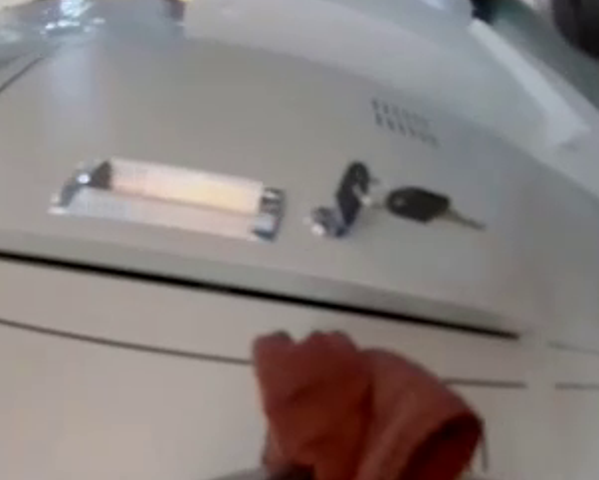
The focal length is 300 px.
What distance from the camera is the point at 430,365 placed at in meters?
0.136

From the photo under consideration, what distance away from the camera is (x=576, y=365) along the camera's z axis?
0.160 m

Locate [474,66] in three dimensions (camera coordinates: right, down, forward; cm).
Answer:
(22.1, -24.5, 35.2)

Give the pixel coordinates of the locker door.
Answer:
(64, 379)

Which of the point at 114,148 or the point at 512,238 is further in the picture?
the point at 512,238

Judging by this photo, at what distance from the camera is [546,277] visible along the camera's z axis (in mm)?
209

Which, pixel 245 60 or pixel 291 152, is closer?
pixel 291 152

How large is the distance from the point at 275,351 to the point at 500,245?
0.176 metres

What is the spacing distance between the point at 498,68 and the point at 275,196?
0.428m

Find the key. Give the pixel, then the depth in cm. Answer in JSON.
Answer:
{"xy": [420, 210], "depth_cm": 12.3}

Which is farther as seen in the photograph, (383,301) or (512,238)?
(512,238)

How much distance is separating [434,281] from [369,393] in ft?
0.270

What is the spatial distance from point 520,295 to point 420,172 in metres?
0.117

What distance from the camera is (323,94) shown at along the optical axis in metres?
0.265

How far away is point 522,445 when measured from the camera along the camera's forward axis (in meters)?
0.115

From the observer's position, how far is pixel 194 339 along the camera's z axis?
4.82 inches

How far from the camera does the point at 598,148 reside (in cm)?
33.3

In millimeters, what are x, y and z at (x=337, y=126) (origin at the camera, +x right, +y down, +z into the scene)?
(27, -88, 231)

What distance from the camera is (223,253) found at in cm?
13.1
